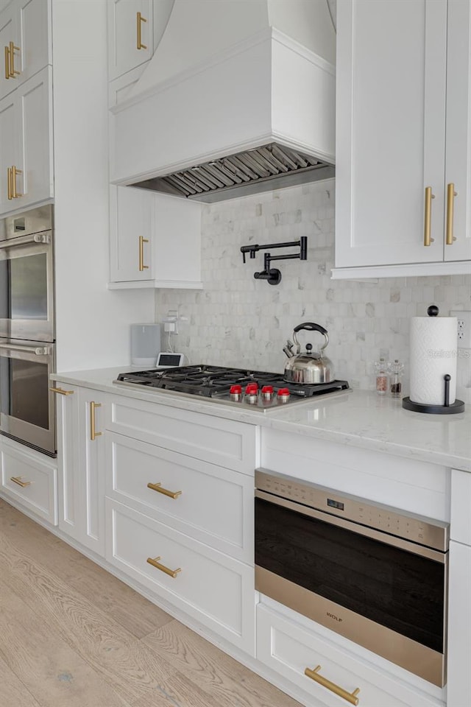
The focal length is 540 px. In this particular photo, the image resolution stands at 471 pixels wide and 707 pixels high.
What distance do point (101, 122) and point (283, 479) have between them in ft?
7.08

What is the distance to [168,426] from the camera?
2072 millimetres

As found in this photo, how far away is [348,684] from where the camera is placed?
1518mm

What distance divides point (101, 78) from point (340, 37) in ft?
4.92

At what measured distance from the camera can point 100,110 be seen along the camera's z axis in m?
2.82

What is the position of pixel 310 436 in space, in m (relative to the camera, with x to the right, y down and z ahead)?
(0.22, 0.24, 1.55)

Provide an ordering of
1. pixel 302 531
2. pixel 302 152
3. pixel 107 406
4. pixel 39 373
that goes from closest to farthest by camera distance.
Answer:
1. pixel 302 531
2. pixel 302 152
3. pixel 107 406
4. pixel 39 373

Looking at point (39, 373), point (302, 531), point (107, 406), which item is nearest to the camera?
point (302, 531)

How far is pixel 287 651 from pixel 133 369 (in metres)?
1.67

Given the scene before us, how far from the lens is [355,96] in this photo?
1.77 metres

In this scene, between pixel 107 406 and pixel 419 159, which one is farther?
pixel 107 406

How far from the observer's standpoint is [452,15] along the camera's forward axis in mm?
1513

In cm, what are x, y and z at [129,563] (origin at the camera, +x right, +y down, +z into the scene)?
(-46, 91, 234)

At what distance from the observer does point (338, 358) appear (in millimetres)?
2271

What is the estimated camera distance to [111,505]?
95.4 inches

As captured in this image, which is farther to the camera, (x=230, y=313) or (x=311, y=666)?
(x=230, y=313)

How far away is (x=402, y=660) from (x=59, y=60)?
289cm

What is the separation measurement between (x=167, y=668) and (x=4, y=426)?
1948 mm

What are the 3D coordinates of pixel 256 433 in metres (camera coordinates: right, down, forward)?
(0.07, 0.26, 1.72)

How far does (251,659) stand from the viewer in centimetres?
185

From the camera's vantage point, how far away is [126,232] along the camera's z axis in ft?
9.23

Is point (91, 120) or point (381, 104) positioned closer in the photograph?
point (381, 104)

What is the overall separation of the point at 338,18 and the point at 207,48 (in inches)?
19.9
